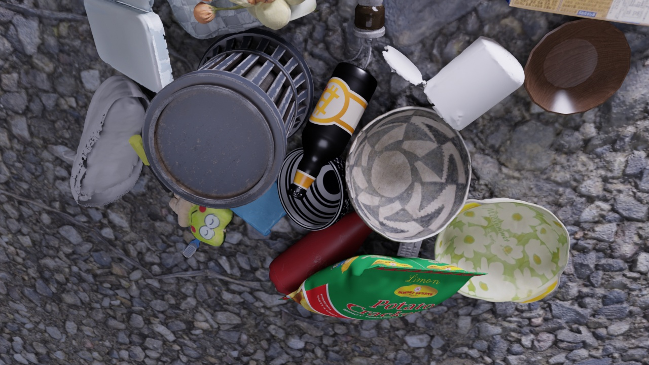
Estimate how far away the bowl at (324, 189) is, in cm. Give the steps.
Edges: (302, 148), (302, 227)
Physical span across the view ≈ 11.6 cm
Span in pixels = 227 − 148 = 79 px
Focal length ≈ 470 px
Distance = focal length × physical span / span in pixels = 470 × 11.6 / 79 = 69.0 cm
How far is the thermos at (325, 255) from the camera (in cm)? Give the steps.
Edges: (271, 280), (365, 223)
Physical span across the view ≈ 17.5 cm
Span in pixels = √((365 − 271)² + (280 − 223)²) = 110 px
Distance = focal length × physical span / span in pixels = 470 × 17.5 / 110 = 74.8 cm
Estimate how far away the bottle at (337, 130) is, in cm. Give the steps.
Edges: (362, 68), (293, 197)
Physical span across the view ≈ 18.9 cm
Span in pixels = √((362 − 293)² + (197 − 68)²) = 146 px
Distance = focal length × physical span / span in pixels = 470 × 18.9 / 146 = 60.8 cm
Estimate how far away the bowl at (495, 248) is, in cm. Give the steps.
Edges: (434, 250), (569, 250)
Physical span across the view ≈ 20.3 cm
Span in pixels = 569 − 434 = 135 px
Distance = focal length × physical span / span in pixels = 470 × 20.3 / 135 = 70.7 cm
